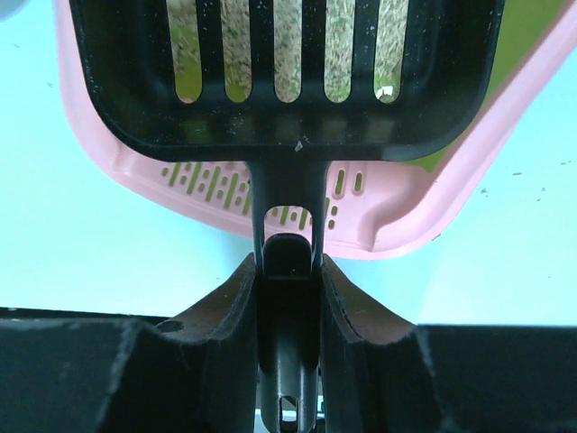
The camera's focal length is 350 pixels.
Q: Is the scoop at 288,135 more than 20 centimeters from where the picture was taken? Answer yes or no.
A: No
Q: Is the spot at pixel 306,244 more than 5.4 centimeters from where the picture was taken? Answer yes or no.
A: Yes
Q: Is the spot at pixel 268,356 more than 30 centimeters from where the picture was taken? Answer yes or no.
A: No
